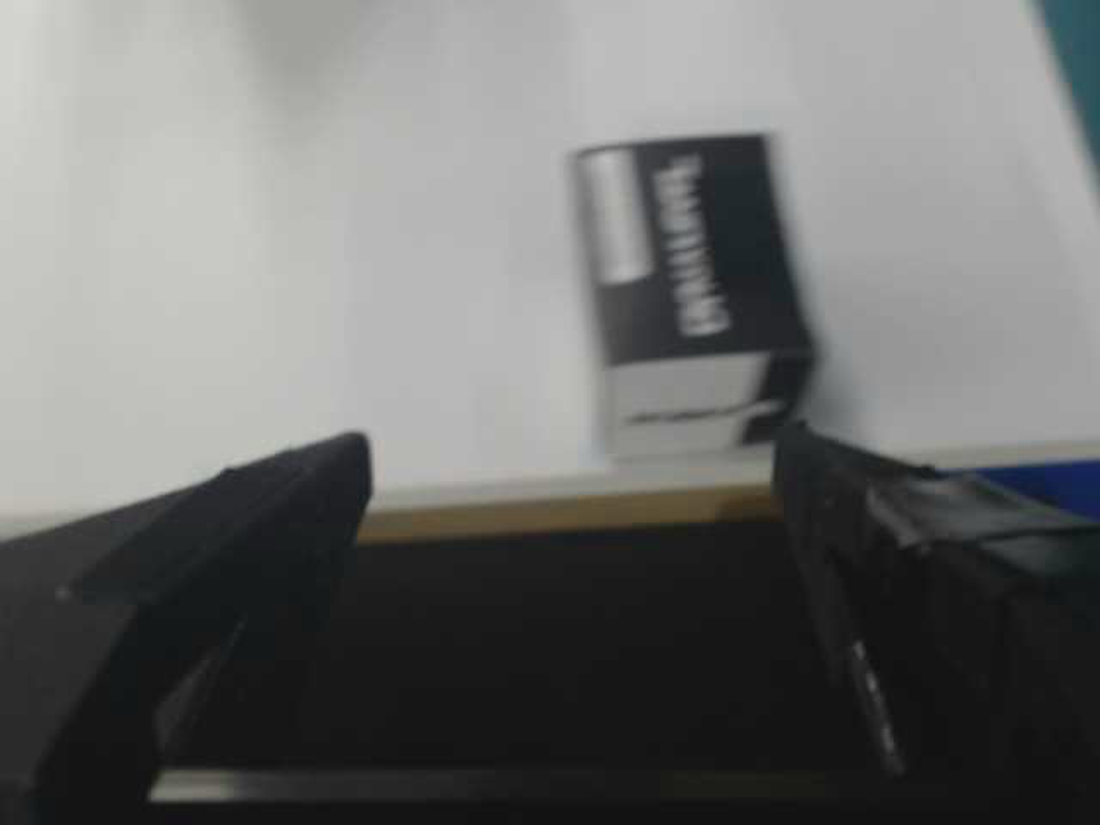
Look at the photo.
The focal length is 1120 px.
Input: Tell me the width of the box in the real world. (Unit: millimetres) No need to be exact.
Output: Around 46 mm.
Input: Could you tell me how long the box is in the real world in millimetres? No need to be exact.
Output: Around 79 mm.
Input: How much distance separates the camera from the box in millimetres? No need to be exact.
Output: Around 249 mm.
